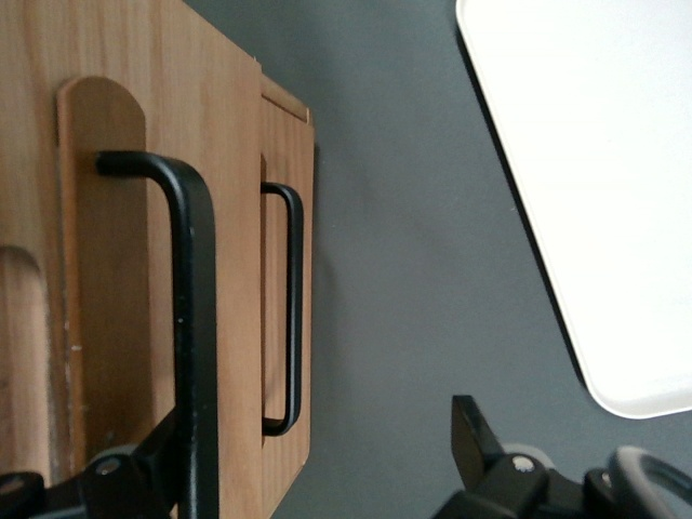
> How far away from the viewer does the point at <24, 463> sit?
About 117 millimeters from the camera.
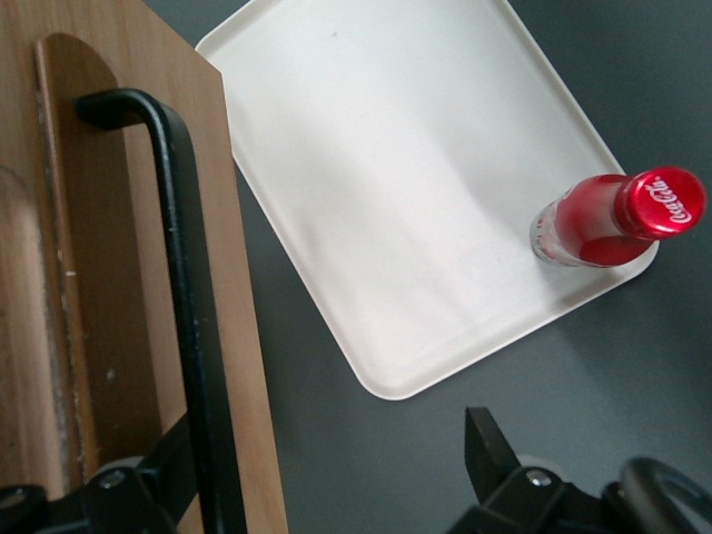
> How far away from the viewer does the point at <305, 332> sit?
About 400 millimeters from the camera.
